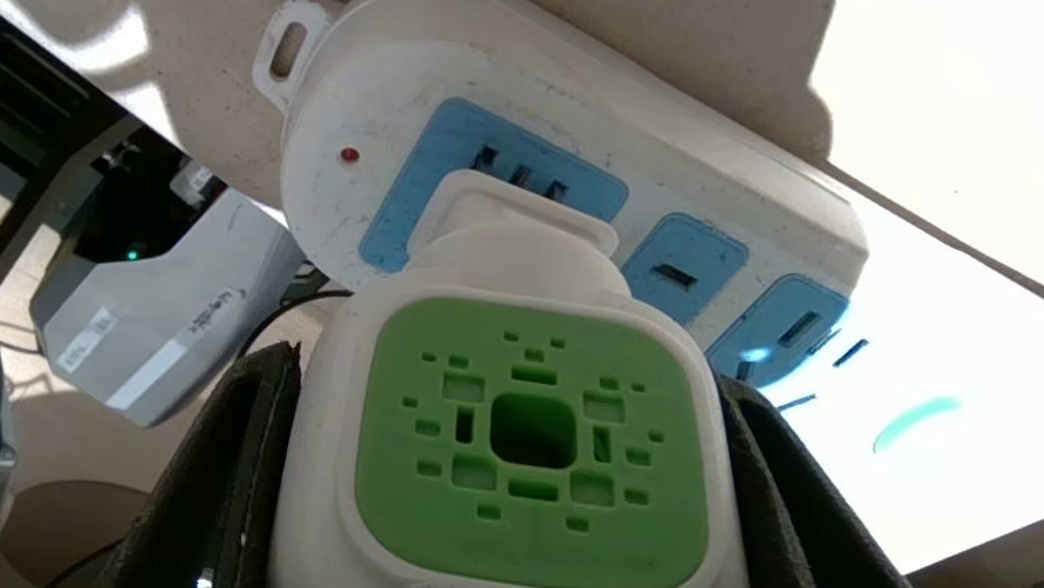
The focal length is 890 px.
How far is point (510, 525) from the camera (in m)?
0.083
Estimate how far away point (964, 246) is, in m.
0.189
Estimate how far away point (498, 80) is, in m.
0.141
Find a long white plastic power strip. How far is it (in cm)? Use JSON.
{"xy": [632, 155], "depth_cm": 14.7}
